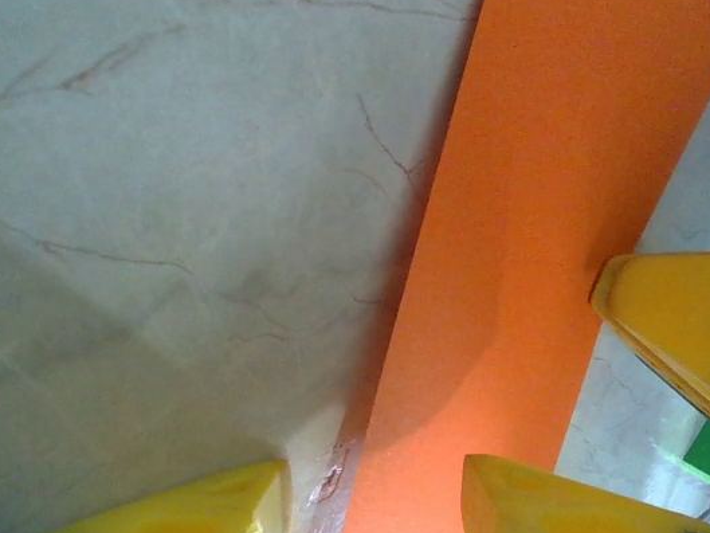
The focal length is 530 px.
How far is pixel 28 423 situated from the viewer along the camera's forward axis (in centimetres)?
6.1

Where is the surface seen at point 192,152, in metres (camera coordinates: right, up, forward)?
(-0.019, 0.013, 0.063)

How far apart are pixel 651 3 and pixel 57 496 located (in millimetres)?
140

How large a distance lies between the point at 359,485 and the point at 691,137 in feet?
0.449

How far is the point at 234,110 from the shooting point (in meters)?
0.064

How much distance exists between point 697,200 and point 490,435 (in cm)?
11.2

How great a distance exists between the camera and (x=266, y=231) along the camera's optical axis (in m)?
0.073

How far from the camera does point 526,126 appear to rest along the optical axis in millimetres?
99

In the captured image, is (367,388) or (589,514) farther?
(367,388)

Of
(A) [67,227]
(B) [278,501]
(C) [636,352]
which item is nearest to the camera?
(A) [67,227]

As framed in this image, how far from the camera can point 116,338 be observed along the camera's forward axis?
6.5 cm

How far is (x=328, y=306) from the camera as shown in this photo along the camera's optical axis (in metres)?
0.085

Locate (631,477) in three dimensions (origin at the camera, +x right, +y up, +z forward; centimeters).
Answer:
(14.2, -10.8, 26.0)

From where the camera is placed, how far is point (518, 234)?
110 millimetres

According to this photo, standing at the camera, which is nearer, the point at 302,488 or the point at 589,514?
the point at 589,514

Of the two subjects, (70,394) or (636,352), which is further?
(636,352)

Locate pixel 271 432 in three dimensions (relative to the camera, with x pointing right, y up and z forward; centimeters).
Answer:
(-1.4, -2.8, 8.7)

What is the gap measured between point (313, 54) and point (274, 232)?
0.078 ft

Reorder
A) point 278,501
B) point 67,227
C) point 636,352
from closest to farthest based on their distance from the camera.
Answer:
point 67,227
point 278,501
point 636,352

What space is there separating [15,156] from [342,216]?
0.042m

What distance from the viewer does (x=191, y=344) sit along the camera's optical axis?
71mm

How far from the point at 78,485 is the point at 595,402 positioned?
168 millimetres

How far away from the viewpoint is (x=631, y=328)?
0.403ft
